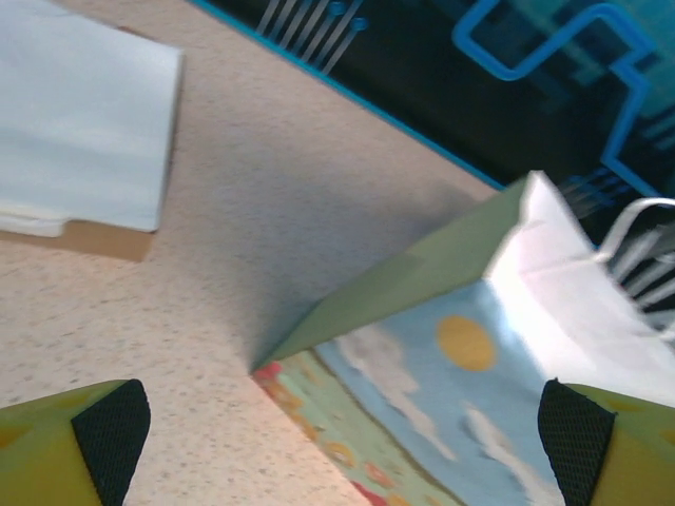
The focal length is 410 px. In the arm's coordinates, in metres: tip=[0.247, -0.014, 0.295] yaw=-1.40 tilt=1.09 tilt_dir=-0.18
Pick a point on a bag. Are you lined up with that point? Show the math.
Bag: at (413, 373)
Where the gripper would land, going straight down: (130, 453)
Gap right in the image ≈ 0.108 m
Gap up in the image ≈ 0.038 m
Image right, in the arm's axes = (cos(yaw), sin(yaw)) = (cos(-1.40), sin(-1.40)) = (0.170, -0.985)
Image up, in the arm's axes = (-sin(yaw), cos(yaw)) = (0.985, 0.170)
Move = gap right * image right + gap up * image up = 0.108 * (0.170, -0.985) + 0.038 * (0.985, 0.170) = (0.056, -0.100) m
New position = tip + move = (0.247, -0.014) + (0.056, -0.100) = (0.303, -0.114) m
Distance to move = sqrt(0.056^2 + (-0.100)^2) = 0.115 m
Lined up (within 0.02 m)? 0.115 >= 0.02, so no
